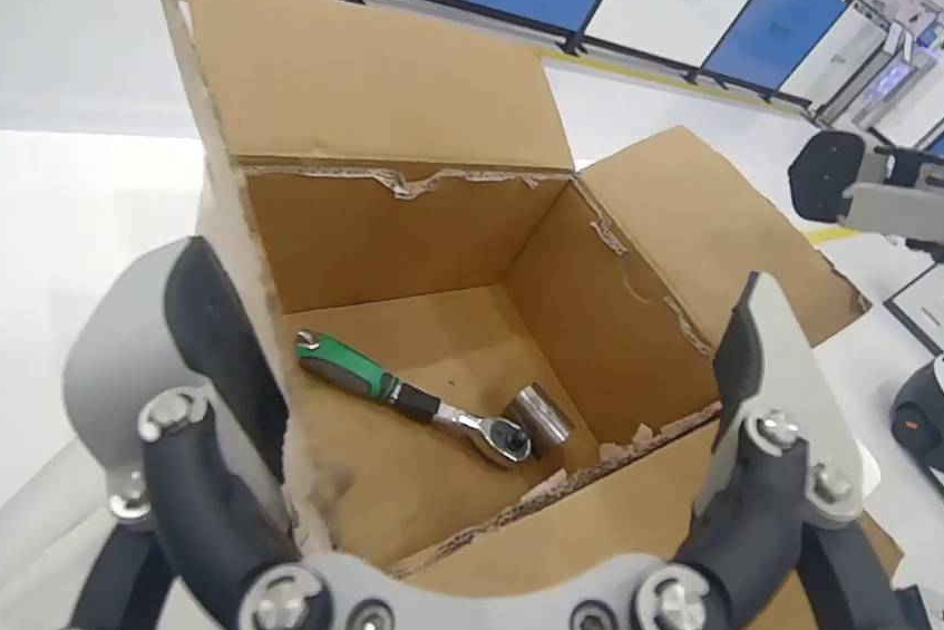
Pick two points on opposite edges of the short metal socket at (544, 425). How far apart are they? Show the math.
True span: about 5.5 cm
Edge pixels: (517, 393), (562, 447)
Span in pixels = sqrt((562 - 517)^2 + (447 - 393)^2) = 70 px
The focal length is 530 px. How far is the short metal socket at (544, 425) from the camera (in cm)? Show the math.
Depth = focal length * true span / span in pixels = 530 * 5.5 / 70 = 41.6 cm
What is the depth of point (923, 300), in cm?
250.0
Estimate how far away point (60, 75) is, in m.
1.367
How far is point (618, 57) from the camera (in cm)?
348.6
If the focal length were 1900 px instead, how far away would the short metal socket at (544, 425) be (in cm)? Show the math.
Depth = focal length * true span / span in pixels = 1900 * 5.5 / 70 = 149.3 cm
